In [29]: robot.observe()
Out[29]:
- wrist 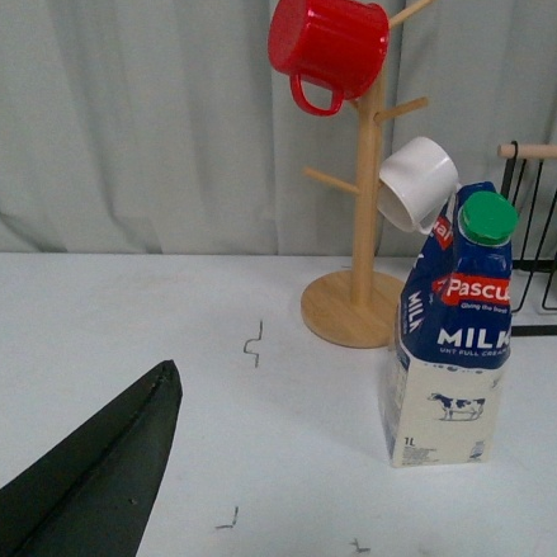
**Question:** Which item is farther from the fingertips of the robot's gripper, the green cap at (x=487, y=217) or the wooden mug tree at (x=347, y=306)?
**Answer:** the wooden mug tree

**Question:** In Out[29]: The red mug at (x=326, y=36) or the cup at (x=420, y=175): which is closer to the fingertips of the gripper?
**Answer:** the red mug

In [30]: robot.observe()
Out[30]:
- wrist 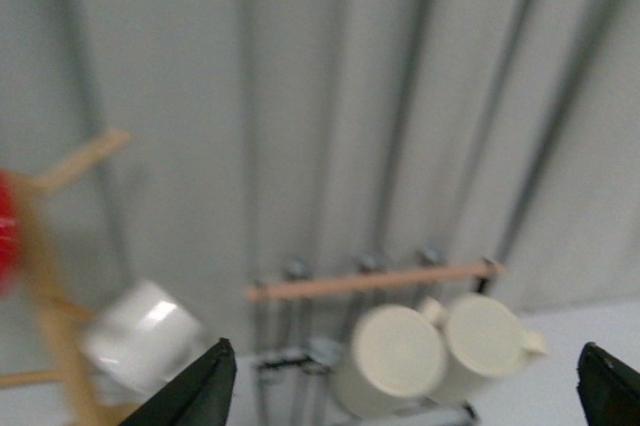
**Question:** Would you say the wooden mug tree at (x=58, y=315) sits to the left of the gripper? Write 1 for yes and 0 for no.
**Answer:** 1

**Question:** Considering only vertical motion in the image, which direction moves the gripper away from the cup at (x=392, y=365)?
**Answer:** up

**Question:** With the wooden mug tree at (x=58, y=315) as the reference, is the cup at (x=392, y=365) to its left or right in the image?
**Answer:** right

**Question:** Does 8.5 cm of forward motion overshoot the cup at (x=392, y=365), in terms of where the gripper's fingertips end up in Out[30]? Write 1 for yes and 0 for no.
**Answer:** 0

